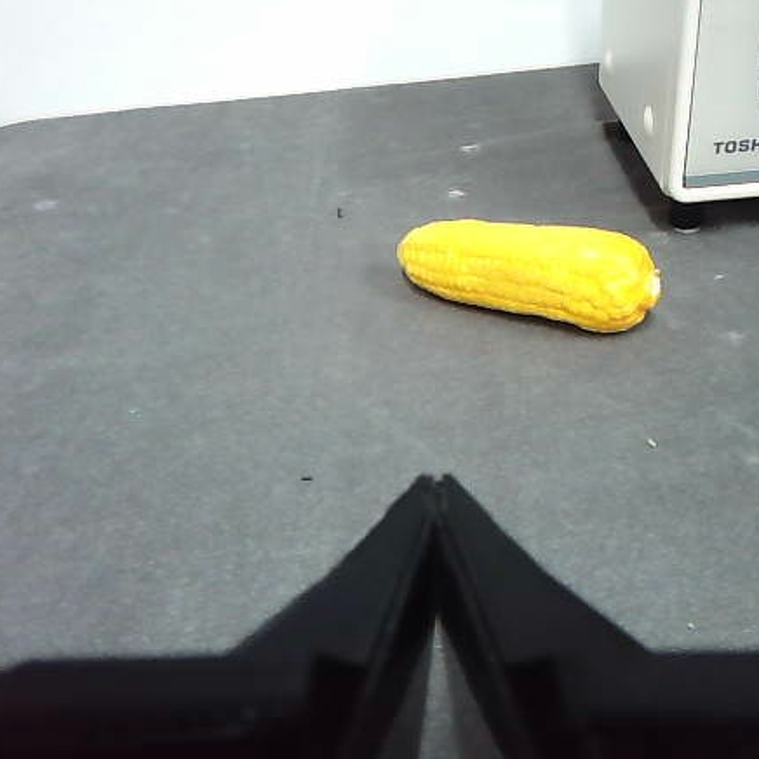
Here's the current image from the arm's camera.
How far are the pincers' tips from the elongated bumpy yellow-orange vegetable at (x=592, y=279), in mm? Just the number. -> 237
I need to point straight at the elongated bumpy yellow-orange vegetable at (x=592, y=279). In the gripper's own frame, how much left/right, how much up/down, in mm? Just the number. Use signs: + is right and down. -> [68, 23]
